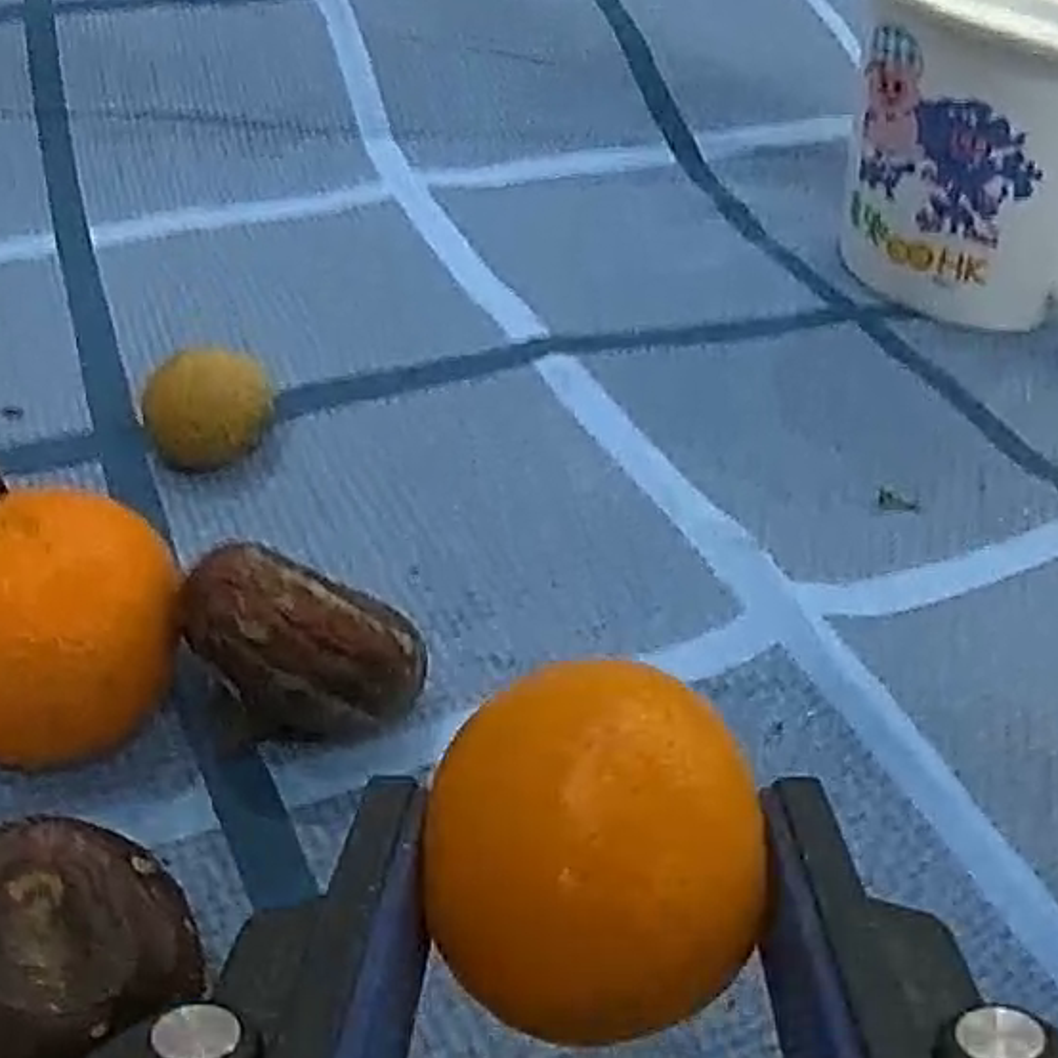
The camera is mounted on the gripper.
Scanning the image from left to right, is the mug passed before the orange seen at <596, 879>?
Answer: No
If an ultrasonic sensor beside the lens pinged both, which echo would return last: the orange seen at <596, 879> or the mug?
Answer: The mug
After a horizontal flip of the image, would the mug sit on the right side of the orange seen at <596, 879>?
Answer: No
If y grows downward from the top of the photo, does the mug have a smaller y than the orange seen at <596, 879>?
Answer: Yes
